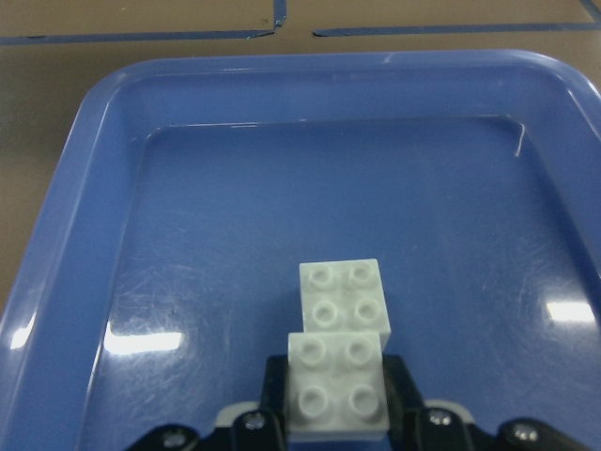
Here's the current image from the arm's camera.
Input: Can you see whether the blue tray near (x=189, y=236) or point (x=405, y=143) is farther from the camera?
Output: It's point (x=405, y=143).
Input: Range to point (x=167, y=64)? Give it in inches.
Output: I'd say 9.4 in.
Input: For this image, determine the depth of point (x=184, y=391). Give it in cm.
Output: Estimated at 16.8 cm.
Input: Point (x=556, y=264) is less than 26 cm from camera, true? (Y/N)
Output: Y
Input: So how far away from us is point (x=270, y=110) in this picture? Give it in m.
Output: 0.249 m from the camera.
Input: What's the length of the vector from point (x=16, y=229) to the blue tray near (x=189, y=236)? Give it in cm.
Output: It's about 8.7 cm.
